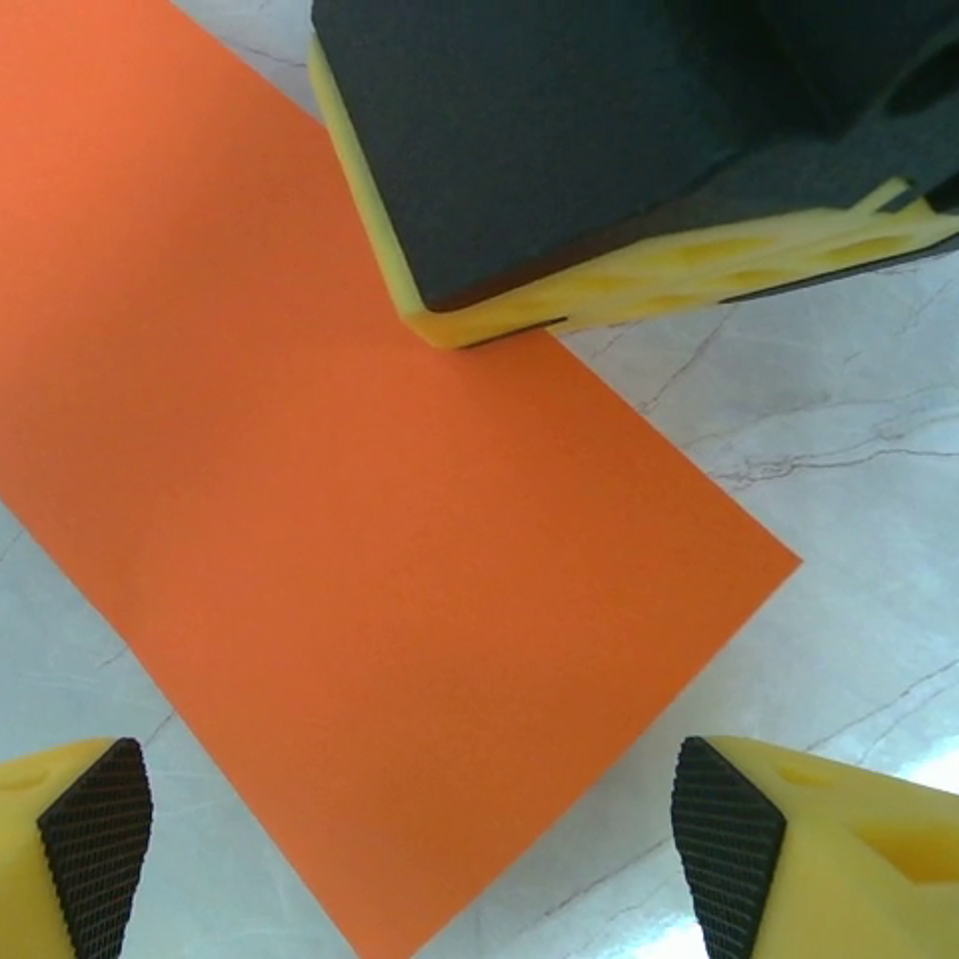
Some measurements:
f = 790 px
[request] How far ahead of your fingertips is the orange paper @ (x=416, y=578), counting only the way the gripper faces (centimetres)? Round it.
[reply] 4 cm
